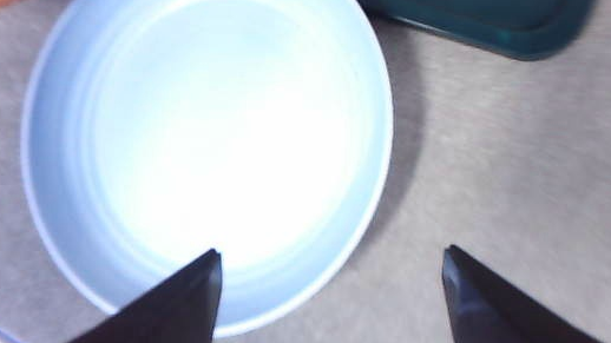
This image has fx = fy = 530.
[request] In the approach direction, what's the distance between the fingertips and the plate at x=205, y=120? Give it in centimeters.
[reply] 16.7 cm
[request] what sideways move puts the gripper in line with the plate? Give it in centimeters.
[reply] left 6.8 cm
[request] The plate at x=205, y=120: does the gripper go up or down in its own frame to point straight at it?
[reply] down
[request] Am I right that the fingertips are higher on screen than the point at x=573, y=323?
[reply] yes
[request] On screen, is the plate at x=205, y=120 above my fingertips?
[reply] yes
